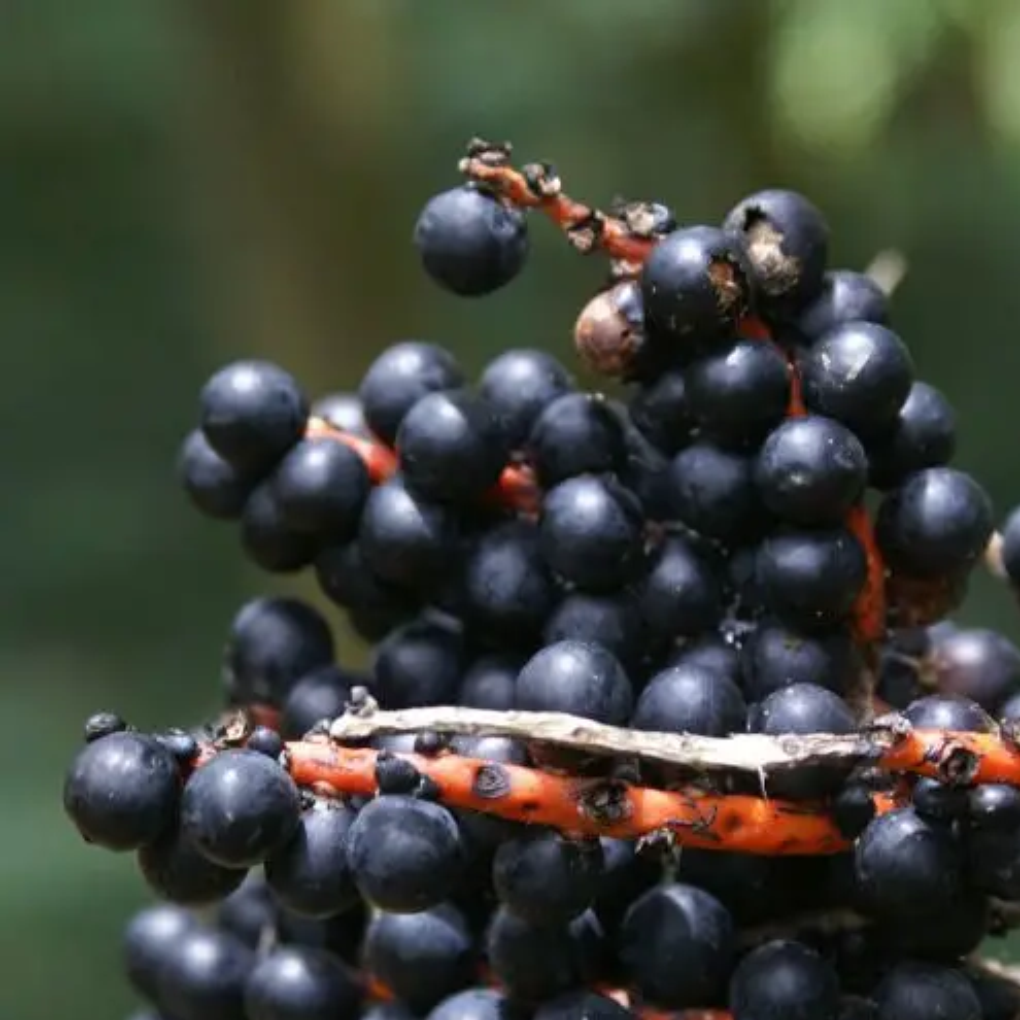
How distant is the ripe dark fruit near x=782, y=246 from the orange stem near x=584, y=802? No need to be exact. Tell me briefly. roughly 6 cm
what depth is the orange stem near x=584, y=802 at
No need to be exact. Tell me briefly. About 25 cm from the camera.
